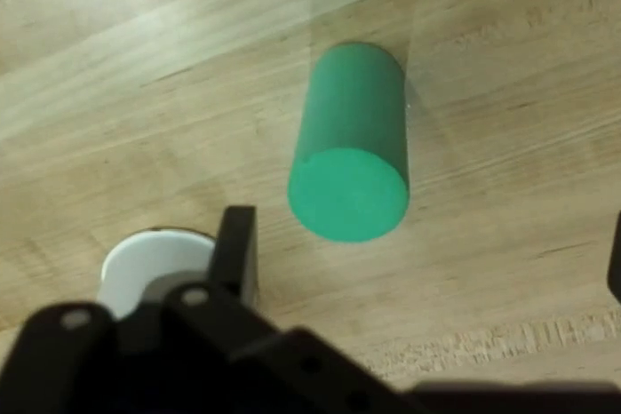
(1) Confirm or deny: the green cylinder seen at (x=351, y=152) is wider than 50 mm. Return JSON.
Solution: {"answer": false}
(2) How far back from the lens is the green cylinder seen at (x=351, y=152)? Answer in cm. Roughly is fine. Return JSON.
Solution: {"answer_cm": 19}
